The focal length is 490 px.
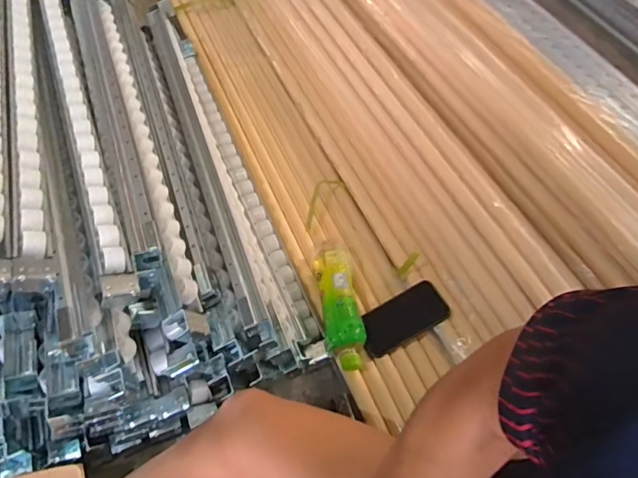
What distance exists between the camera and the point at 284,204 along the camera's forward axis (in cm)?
97.6

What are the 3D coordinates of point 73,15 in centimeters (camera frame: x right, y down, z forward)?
(-49.8, -45.2, 93.7)

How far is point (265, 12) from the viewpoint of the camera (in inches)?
49.79

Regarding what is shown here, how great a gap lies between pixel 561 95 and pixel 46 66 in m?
0.979

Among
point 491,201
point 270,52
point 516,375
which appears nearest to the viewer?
point 516,375

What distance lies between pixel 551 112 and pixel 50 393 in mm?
961

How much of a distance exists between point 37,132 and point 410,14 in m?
0.837

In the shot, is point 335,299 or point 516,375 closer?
point 516,375

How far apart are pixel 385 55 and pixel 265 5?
0.409 meters

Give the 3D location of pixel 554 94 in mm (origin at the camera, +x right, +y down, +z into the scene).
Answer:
(459, -284, 972)

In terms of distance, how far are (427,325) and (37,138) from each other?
668 millimetres

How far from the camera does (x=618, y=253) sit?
0.778 meters

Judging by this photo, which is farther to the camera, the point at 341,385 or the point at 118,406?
the point at 341,385

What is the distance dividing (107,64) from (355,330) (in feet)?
2.066

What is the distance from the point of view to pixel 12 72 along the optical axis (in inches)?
29.42

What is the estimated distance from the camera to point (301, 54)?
117.4cm

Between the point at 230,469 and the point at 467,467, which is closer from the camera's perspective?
the point at 467,467

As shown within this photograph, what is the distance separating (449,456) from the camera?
420mm

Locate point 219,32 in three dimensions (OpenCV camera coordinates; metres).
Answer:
(-0.271, -0.562, 1.288)

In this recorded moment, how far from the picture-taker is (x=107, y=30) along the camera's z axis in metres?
0.970

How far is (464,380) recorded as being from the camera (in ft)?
1.402

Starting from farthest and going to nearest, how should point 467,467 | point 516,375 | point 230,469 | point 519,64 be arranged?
point 519,64 → point 230,469 → point 467,467 → point 516,375

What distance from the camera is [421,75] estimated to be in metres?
1.050
